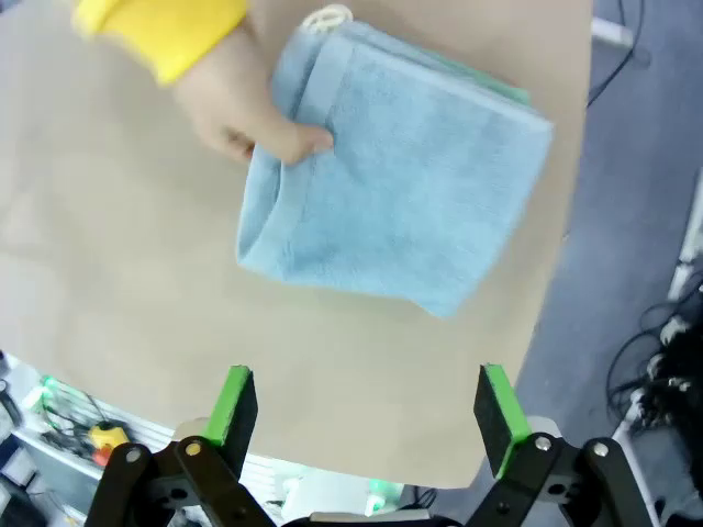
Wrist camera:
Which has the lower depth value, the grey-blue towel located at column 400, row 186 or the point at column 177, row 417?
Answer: The closer one is the grey-blue towel located at column 400, row 186.
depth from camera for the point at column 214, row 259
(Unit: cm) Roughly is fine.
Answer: Around 38 cm.
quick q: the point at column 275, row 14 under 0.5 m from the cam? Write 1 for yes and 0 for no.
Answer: 1
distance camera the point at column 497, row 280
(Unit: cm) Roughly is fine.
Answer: The depth is 34 cm.
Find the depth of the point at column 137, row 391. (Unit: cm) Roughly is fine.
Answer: Roughly 48 cm from the viewpoint.
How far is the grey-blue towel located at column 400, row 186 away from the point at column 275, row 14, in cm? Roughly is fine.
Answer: The distance is about 18 cm.
